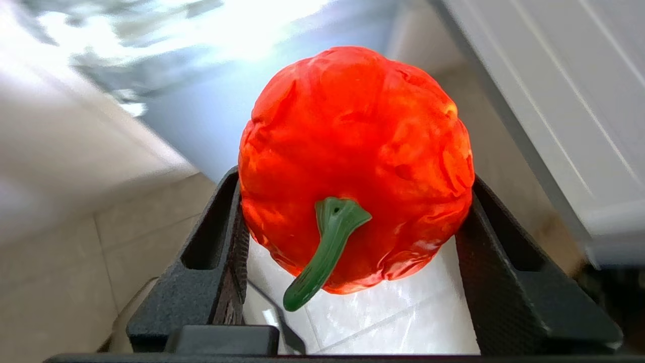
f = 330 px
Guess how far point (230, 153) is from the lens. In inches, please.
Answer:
35.3 in.
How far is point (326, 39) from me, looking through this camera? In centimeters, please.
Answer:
66.6 cm.
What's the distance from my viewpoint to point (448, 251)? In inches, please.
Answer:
44.6 in.
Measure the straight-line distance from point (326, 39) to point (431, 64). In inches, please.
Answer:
29.1 in.
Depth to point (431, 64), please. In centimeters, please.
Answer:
125.6 cm.
